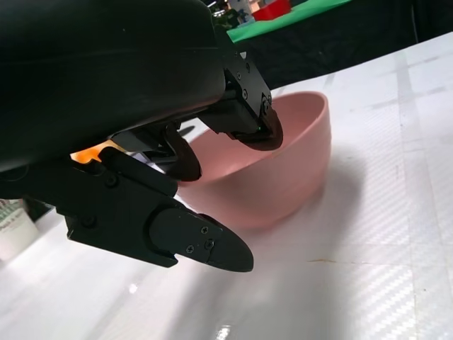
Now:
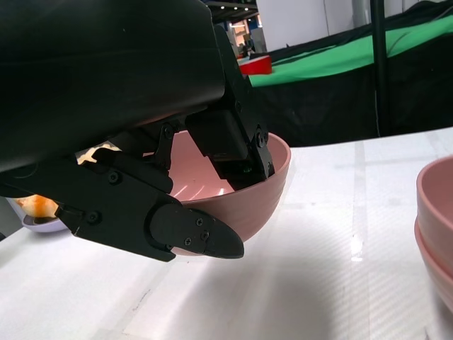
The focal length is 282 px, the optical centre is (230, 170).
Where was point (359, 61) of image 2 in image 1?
out of view
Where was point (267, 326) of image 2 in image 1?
[315, 212]
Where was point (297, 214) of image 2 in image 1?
[336, 123]
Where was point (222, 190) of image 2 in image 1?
hidden
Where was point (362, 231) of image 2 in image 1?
[412, 118]
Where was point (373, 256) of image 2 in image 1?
[428, 134]
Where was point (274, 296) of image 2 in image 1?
[319, 188]
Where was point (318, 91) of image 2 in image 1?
[345, 20]
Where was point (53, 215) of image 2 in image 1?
hidden
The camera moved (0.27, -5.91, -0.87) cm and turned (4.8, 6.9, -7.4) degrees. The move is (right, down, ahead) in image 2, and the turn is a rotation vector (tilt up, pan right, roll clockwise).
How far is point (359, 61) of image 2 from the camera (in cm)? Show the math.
Same point in image 1: out of view, so can't triangulate
Depth by eye ≈ 64.8 cm
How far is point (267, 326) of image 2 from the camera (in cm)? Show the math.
Same point in image 1: (315, 212)
Lens distortion: small
Corrected for the turn = (315, 212) rotated by (-4.8, -6.9, 7.4) degrees = (273, 243)
Disparity in y = 243 − 326 = -83 px
Pixels from centre = 243 − 170 = 73 px
Depth = (focal length × move down − pixels from centre × move ahead) ÷ disparity = (282 × (-5.91) − 73 × (-0.87)) ÷ (-83) = (-1666.62 − (-63.51)) ÷ (-83) = -1603.11 ÷ (-83) = 19.3 cm
